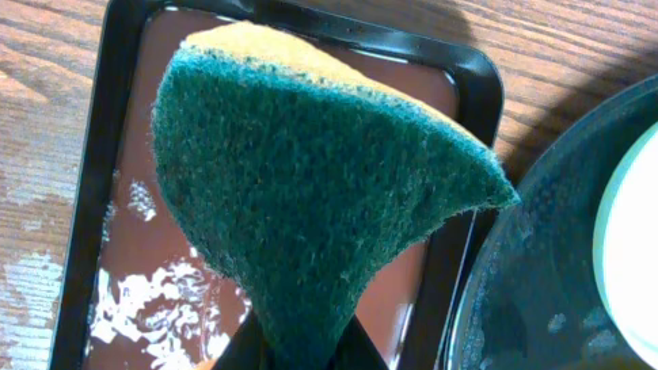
Give the depth of the sponge at (311, 168) relative to the camera. In cm, please.
Roughly 6.6 cm from the viewpoint.
Looking at this photo, what's the depth of the spot at pixel (352, 354), in cm?
It's 7.4 cm away.
how far behind the spot at pixel (362, 363), depth-wise, is the spot at pixel (643, 254), in cm?
It's 21.8 cm farther away.
Measure how far the spot at pixel (216, 355) and the sponge at (311, 168) are from each other. In cm, please.
Close to 21.5 cm.
The spot at pixel (470, 300) is how far from the camera, in cm?
About 26.7 cm.
What's the distance from my viewpoint to the spot at pixel (216, 355), in cm?
Roughly 24.8 cm.
How far away does the spot at pixel (452, 332) sit from the point where this was shot, in cm?
Estimated at 26.4 cm.
